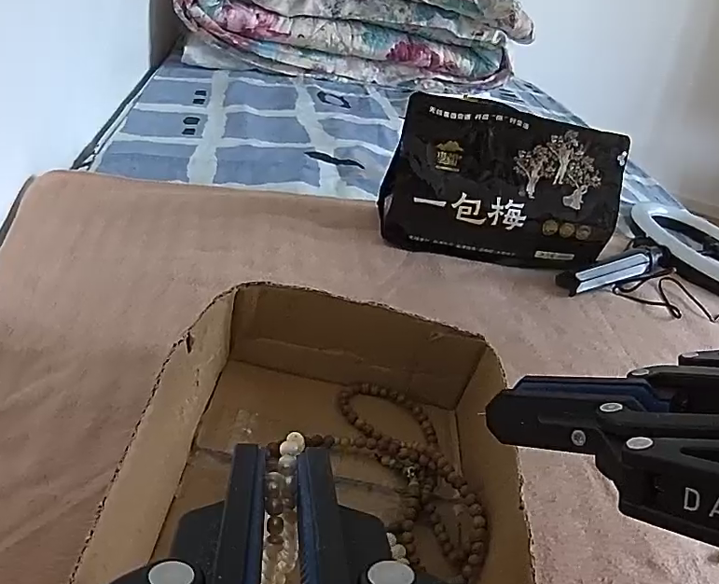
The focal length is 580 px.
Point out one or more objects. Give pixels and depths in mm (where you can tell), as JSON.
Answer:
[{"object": "folded floral quilt", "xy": [350, 5], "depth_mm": 1051}, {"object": "pale bead string", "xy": [282, 522]}, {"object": "open cardboard box", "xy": [499, 466], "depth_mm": 281}, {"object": "black snack bag", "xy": [504, 187], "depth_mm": 525}]

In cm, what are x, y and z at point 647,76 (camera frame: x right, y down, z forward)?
(101.1, -73.3, 170.3)

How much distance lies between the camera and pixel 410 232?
1.785ft

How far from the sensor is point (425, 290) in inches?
19.53

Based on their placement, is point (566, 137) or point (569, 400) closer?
point (569, 400)

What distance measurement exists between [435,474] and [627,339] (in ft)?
0.961

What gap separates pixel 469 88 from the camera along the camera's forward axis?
120.6 centimetres

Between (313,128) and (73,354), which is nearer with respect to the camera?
(73,354)

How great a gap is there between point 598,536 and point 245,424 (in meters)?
0.227

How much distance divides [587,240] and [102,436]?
1.578ft

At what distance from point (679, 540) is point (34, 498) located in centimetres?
39.3

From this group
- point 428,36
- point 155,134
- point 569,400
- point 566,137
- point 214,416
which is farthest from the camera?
point 428,36

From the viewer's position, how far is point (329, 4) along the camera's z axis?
1.043 metres

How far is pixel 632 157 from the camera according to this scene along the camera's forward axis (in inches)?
73.73

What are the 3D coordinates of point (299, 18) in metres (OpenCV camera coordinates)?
(-0.103, -0.540, 1.040)

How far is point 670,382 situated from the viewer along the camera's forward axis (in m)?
0.176

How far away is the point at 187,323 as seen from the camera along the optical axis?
1.294ft

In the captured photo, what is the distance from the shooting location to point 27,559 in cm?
22.0
